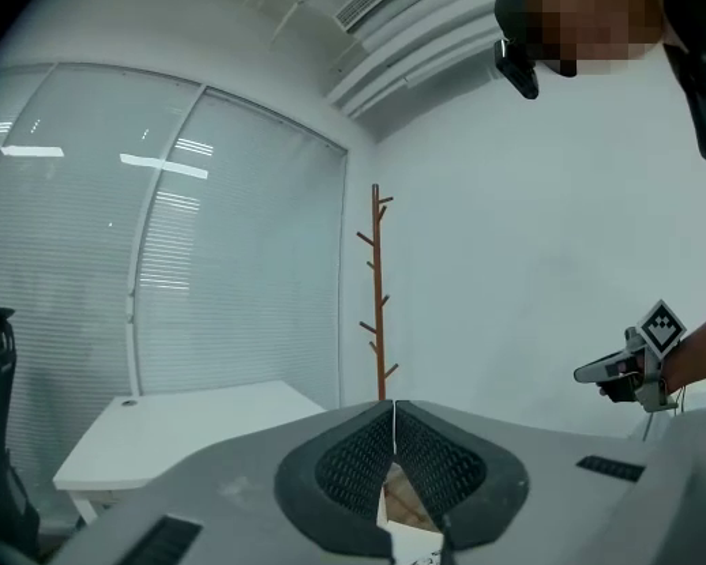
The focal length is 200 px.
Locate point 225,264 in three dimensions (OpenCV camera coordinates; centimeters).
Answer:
(-59.7, -8.9, 91.6)

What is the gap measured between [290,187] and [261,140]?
1.069 feet

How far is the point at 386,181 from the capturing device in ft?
4.894

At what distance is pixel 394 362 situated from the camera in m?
1.242

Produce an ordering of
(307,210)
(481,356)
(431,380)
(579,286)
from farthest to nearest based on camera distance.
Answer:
(307,210)
(431,380)
(481,356)
(579,286)

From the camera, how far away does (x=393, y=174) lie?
1449 millimetres

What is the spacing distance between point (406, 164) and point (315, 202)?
2.334 ft

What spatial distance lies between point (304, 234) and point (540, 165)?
4.277 feet

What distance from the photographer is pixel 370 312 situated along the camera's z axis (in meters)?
1.457

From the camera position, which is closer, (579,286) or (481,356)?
(579,286)

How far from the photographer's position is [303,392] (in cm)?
108.3

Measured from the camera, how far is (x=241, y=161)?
0.980 metres

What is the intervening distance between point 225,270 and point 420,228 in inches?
42.68

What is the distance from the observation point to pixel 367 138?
1.575 metres

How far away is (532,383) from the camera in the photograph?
626 millimetres

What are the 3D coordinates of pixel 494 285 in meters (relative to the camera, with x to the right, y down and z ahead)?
(0.665, 0.003, 0.836)

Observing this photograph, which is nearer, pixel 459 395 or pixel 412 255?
pixel 459 395

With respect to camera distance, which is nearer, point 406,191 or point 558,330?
point 558,330

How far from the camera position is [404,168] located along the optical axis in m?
1.373

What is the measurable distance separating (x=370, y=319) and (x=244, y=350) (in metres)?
0.836

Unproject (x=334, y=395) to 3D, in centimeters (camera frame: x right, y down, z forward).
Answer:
(-13.5, 71.7, 120.7)

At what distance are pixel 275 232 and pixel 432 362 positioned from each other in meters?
1.119

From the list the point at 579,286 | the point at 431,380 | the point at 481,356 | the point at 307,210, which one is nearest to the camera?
the point at 579,286
